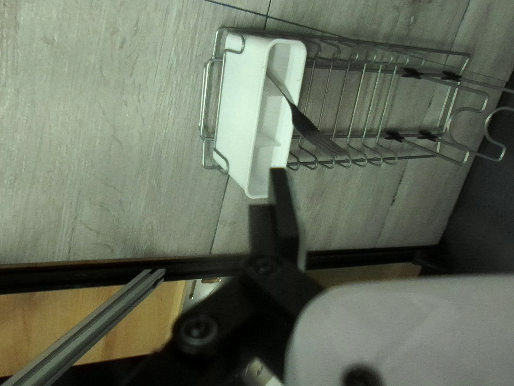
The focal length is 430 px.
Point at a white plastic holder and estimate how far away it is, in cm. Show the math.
Pixel: (255, 123)
Edge pixels: (250, 197), (266, 38)
Size in pixels = √((266 − 250)² + (197 − 38)²) = 160 px
Physical size ≈ 15.2 cm
Depth = focal length × physical size ÷ size in pixels = 430 × 15.2 ÷ 160 = 40.9 cm
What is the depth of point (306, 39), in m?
0.504
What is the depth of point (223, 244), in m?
0.578
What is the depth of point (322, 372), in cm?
7.0
